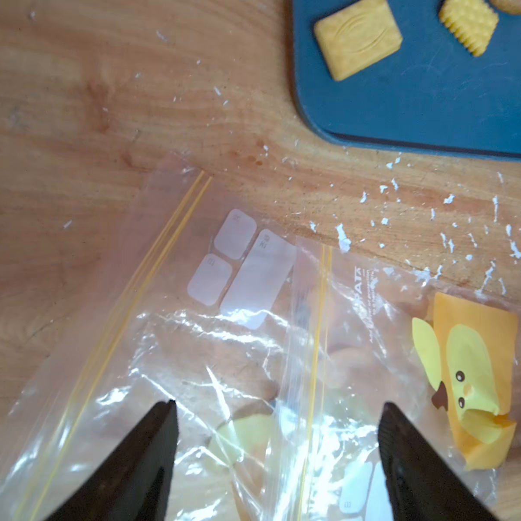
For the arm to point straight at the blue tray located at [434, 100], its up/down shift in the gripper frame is 84 mm up.
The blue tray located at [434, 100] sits 230 mm from the gripper's fingertips.
